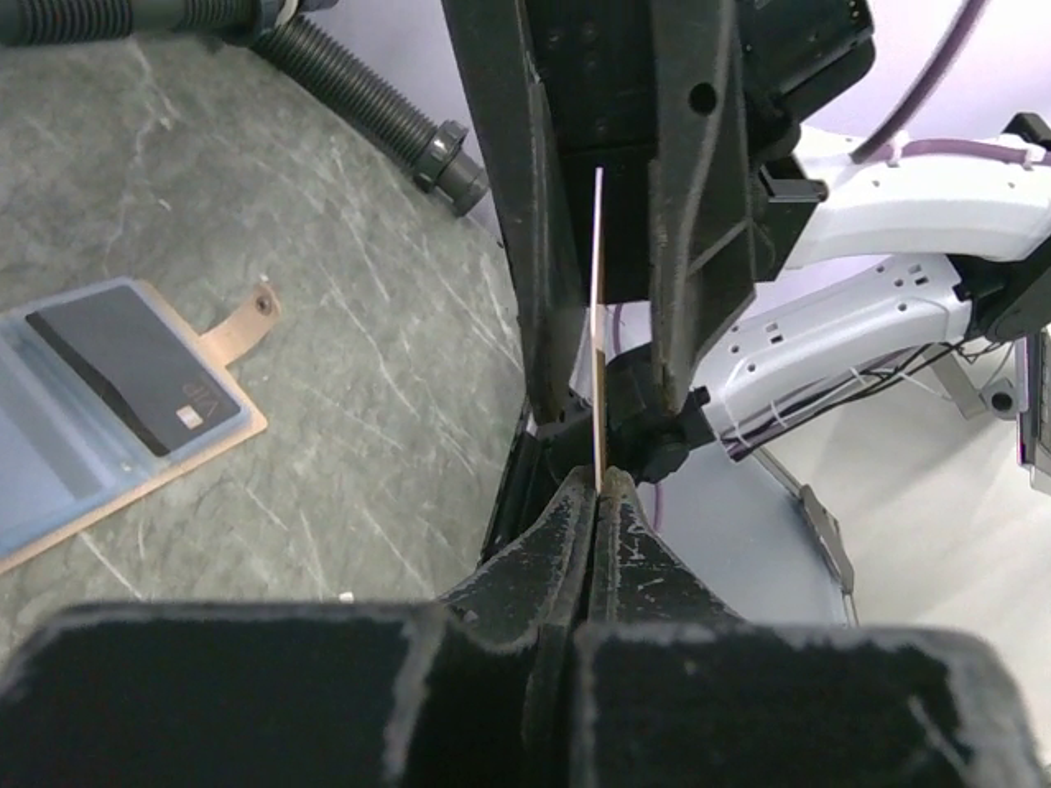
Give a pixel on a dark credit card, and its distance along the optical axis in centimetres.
column 132, row 377, 34.0 cm
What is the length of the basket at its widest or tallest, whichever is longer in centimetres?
basket not found
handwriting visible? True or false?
false
